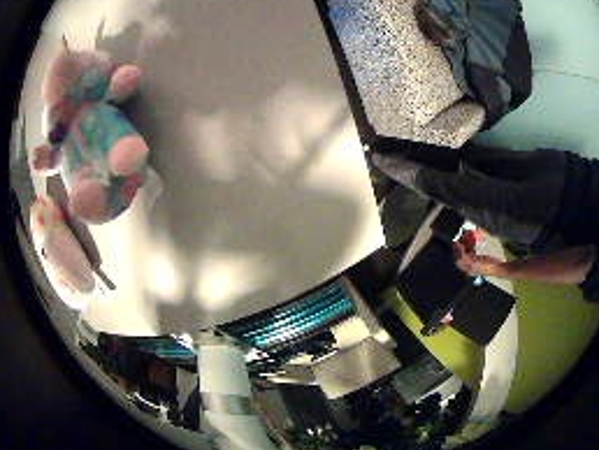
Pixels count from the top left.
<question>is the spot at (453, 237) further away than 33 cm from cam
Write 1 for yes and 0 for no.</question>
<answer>1</answer>
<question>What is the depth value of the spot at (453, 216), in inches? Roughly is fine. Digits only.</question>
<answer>25</answer>
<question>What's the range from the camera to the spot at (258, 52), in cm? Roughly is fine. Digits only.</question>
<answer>9</answer>
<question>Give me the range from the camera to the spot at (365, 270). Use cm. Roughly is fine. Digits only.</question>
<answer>154</answer>
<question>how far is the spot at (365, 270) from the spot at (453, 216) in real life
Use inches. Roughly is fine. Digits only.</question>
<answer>40</answer>
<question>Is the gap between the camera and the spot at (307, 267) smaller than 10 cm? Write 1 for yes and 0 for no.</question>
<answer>0</answer>
